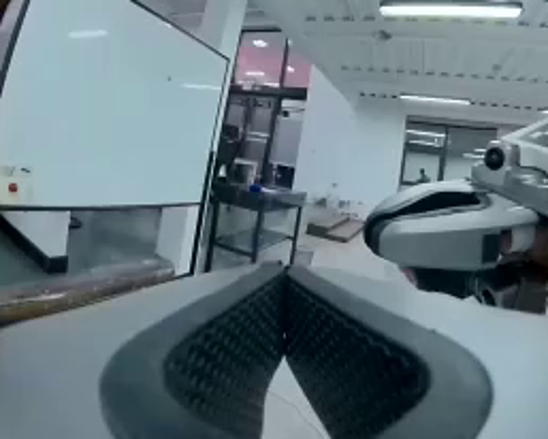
depth check: the eraser near column 5, row 186 vs the point at column 517, row 239, which is farther
eraser near column 5, row 186
Camera distance of the point at column 126, row 37? Answer in millimetres.
1122
distance from camera to the point at column 41, row 11? Answer in millimetres.
784
Is the point at column 421, row 152 out past 7000 mm from the camera?
Nope
depth of the point at column 79, row 239
Answer in millimetres.
2324
What distance is the point at column 79, row 82 from the camera at? Answer in millimetres.
1024
